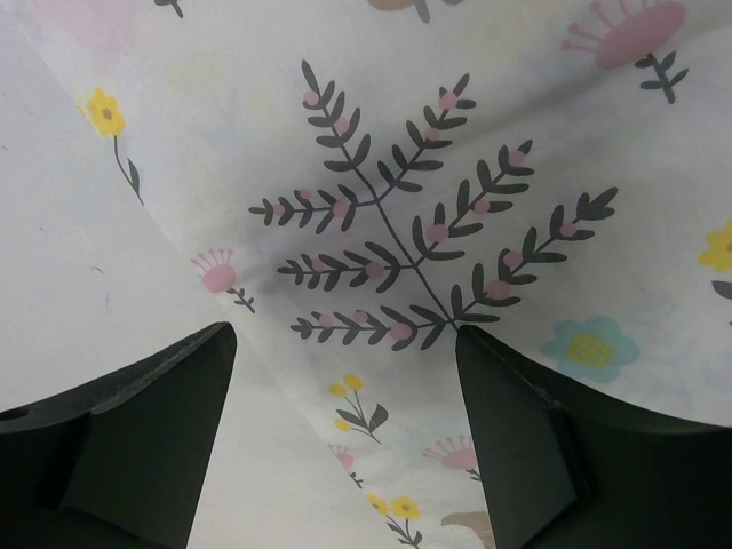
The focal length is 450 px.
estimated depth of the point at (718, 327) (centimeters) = 12.4
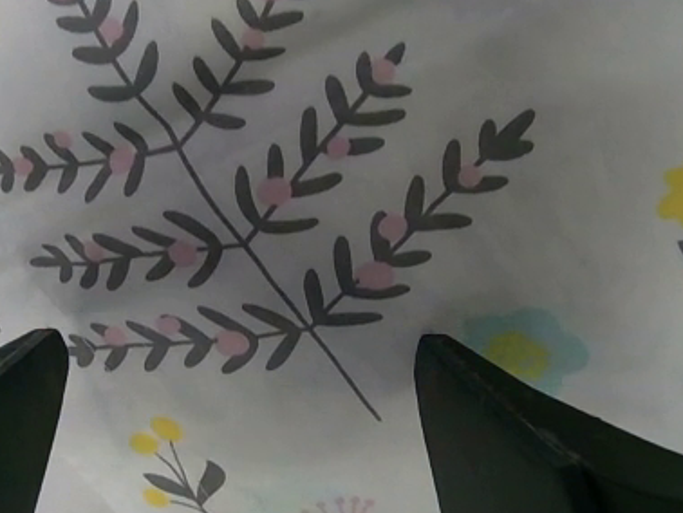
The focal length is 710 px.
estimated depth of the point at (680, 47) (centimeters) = 11.9
